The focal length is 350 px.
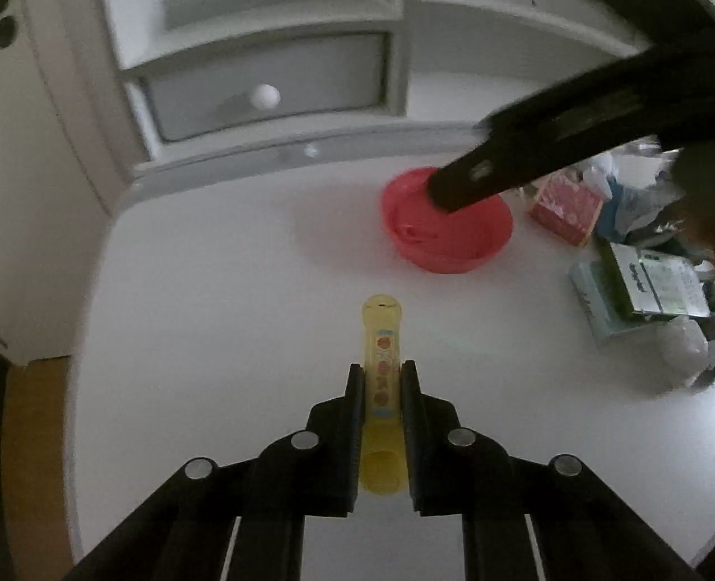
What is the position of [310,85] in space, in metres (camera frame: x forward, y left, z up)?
(0.282, 0.047, 0.192)

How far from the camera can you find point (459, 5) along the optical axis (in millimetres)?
217

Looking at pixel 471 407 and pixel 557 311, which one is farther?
pixel 557 311

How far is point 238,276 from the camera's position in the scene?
20.3 cm

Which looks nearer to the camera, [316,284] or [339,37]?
[316,284]

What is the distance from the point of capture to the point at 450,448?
72 millimetres

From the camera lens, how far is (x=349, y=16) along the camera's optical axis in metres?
0.230

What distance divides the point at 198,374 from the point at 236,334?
0.031 m

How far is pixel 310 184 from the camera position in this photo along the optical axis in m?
0.251

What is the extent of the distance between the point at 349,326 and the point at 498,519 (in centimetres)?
14.0

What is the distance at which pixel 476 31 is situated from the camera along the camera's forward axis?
0.351 metres

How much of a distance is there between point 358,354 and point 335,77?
256 mm

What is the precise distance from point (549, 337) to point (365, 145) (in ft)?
0.701

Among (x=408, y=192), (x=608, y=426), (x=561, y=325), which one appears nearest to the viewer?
(x=608, y=426)

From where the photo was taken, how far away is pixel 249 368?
17.0 cm

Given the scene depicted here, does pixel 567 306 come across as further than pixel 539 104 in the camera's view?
Yes

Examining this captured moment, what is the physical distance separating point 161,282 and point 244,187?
99mm

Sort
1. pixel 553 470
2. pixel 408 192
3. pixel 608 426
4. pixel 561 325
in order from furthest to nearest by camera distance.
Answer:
1. pixel 408 192
2. pixel 561 325
3. pixel 608 426
4. pixel 553 470

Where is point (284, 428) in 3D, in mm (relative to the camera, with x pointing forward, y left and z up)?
(153, 35, -65)

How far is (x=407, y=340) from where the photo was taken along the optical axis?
179 millimetres

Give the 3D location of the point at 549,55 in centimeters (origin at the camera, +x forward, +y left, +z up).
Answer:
(37.9, -29.0, 36.6)

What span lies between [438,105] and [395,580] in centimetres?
40.4

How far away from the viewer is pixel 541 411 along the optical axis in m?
0.153
